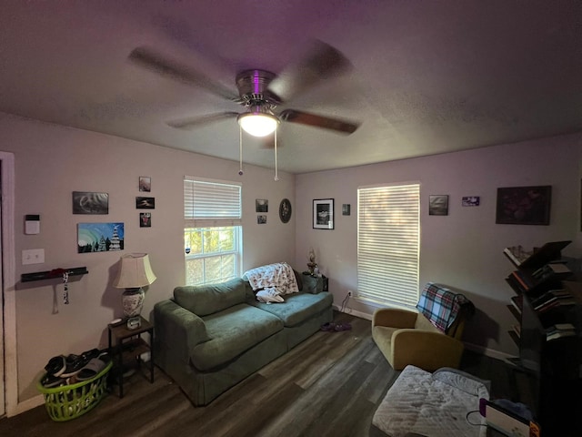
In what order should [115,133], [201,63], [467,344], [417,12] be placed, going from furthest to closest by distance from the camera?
[467,344], [115,133], [201,63], [417,12]

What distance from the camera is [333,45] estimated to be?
1109mm

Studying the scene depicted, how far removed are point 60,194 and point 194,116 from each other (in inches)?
57.5

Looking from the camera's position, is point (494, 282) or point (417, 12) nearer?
point (417, 12)

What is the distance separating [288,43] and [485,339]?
366 centimetres

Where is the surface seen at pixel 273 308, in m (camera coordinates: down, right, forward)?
(1.17, -0.23, 3.12)

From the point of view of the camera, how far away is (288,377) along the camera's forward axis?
2.47 meters

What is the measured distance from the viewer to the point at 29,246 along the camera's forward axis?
2016 mm

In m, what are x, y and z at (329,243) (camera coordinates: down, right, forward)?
(0.45, 0.69, 4.27)

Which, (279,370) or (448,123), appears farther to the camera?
(279,370)

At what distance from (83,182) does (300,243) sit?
333cm

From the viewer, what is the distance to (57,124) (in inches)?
83.9

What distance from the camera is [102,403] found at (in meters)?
2.10

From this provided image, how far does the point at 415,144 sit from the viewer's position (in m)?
2.68

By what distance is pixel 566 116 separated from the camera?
75.3 inches

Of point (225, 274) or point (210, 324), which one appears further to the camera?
point (225, 274)

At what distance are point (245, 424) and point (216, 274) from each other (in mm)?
1882

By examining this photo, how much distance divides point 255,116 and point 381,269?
10.4ft

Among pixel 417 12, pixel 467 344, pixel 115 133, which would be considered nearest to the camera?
pixel 417 12

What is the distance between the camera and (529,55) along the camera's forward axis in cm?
116

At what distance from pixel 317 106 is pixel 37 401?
11.1ft

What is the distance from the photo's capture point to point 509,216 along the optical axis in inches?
105

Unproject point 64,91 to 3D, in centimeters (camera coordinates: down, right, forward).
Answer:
(-82, -146, 153)
